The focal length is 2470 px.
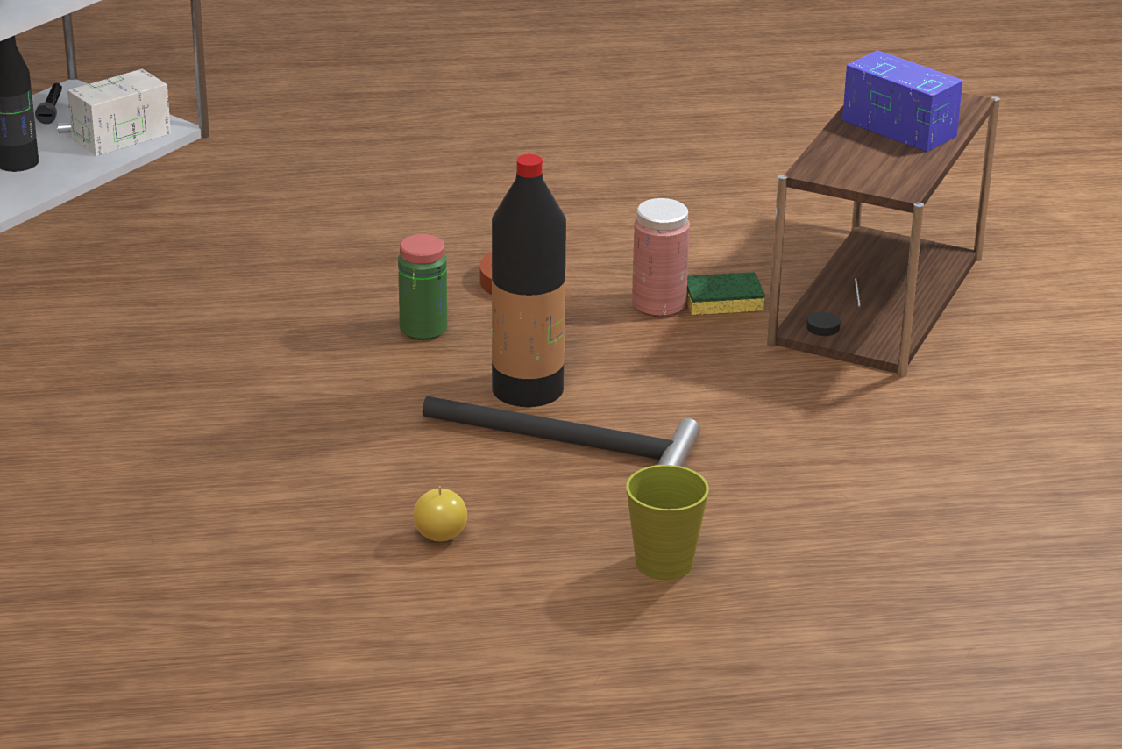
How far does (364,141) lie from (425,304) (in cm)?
59.7

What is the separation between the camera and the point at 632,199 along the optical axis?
3.475 meters

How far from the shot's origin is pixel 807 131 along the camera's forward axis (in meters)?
3.675

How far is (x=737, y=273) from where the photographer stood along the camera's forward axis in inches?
127.53

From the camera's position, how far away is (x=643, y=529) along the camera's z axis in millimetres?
2657

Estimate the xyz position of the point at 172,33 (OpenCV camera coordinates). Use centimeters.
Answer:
(-62.2, -54.5, 395.5)

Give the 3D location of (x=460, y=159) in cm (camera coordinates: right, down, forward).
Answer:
(-14.5, -31.2, 357.8)

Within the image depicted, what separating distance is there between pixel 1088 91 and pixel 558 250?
1253mm

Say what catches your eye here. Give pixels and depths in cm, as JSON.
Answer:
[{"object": "jar", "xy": [422, 287], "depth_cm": 308.4}, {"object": "sponge", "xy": [724, 294], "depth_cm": 319.0}]

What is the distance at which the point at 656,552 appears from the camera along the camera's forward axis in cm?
266.9

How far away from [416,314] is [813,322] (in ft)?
1.649

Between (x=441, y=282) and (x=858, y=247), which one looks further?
(x=858, y=247)

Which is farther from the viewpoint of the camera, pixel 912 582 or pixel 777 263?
pixel 777 263

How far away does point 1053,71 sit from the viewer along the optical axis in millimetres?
3874

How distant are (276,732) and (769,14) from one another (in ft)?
6.427

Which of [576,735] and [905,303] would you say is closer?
[576,735]

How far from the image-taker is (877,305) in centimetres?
319.5

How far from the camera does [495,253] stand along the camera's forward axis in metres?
2.912
